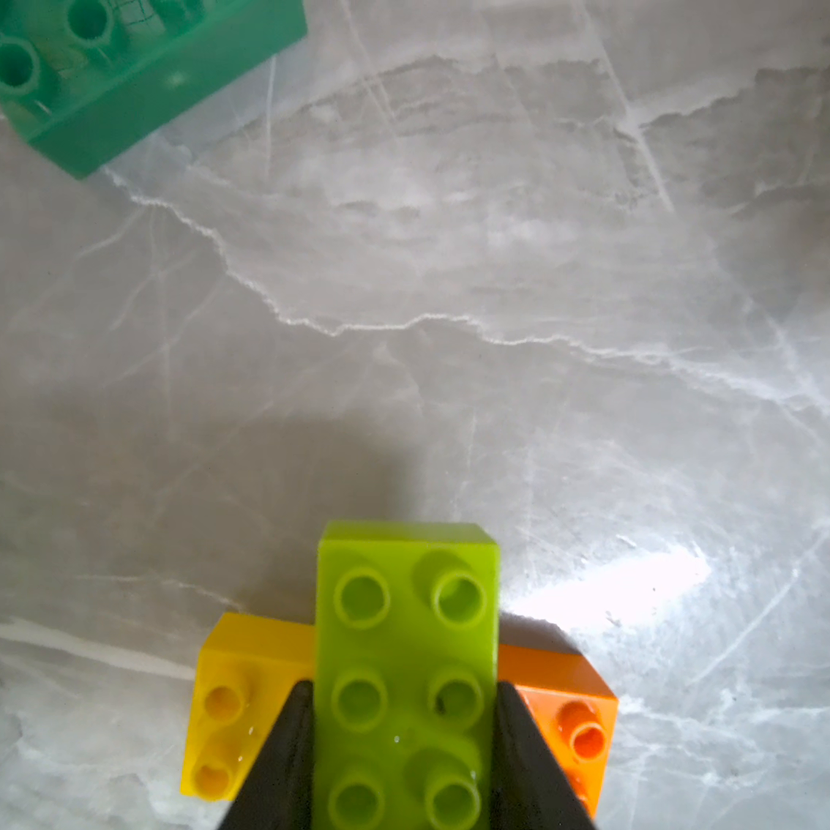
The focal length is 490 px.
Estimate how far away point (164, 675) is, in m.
0.126
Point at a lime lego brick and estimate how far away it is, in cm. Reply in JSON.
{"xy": [405, 580], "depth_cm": 8.4}
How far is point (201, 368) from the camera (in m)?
0.121
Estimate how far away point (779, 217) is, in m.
0.126
